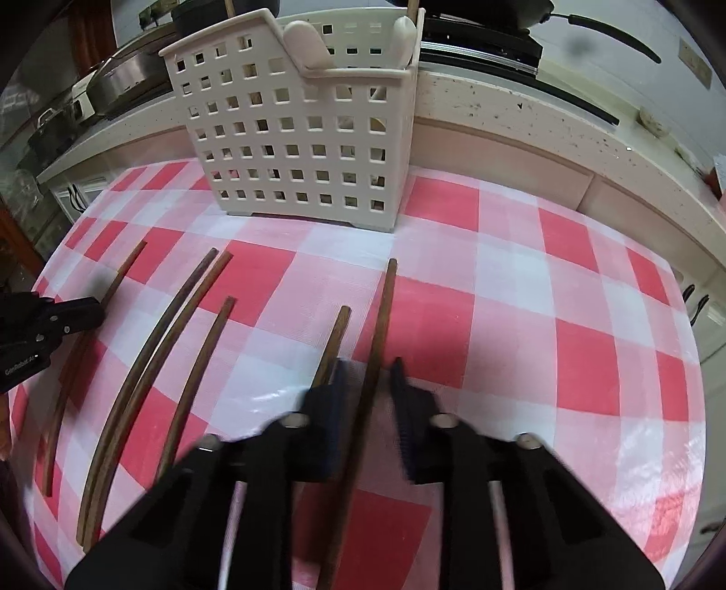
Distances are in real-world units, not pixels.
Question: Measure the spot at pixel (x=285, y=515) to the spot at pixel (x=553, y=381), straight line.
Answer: The straight-line distance between the spot at pixel (x=285, y=515) and the spot at pixel (x=553, y=381) is 5.6 inches.

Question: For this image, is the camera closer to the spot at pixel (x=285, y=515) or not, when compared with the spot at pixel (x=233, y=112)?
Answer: Yes.

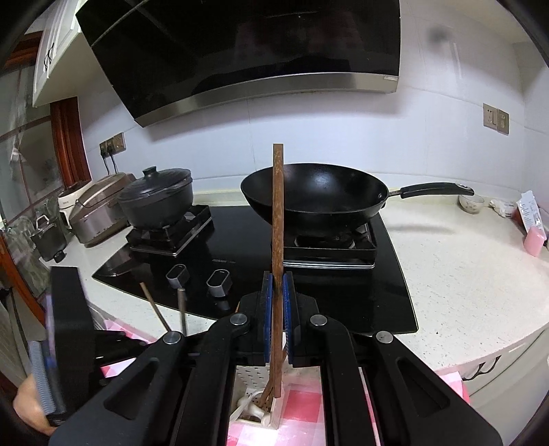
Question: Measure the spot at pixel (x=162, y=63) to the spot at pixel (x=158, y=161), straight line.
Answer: The straight-line distance between the spot at pixel (x=162, y=63) and the spot at pixel (x=158, y=161) is 18.7 inches.

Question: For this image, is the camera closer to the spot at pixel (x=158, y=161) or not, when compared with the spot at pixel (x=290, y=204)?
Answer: No.

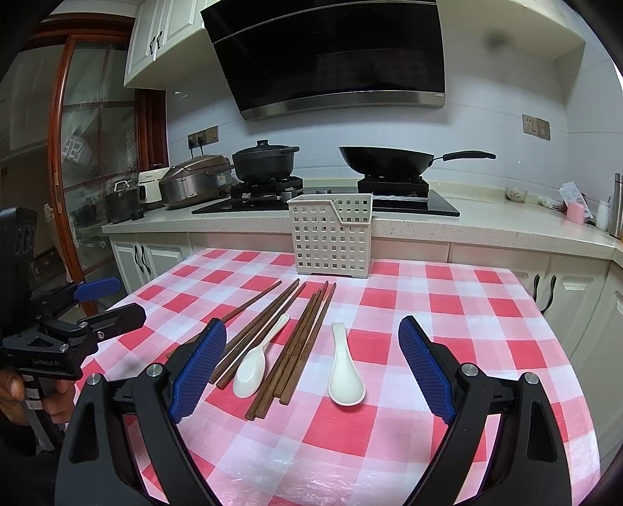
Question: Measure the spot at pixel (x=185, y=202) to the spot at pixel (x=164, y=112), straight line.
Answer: The straight-line distance between the spot at pixel (x=185, y=202) and the spot at pixel (x=164, y=112) is 37.0 inches.

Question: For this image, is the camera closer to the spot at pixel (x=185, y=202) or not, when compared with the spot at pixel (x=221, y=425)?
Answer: No.

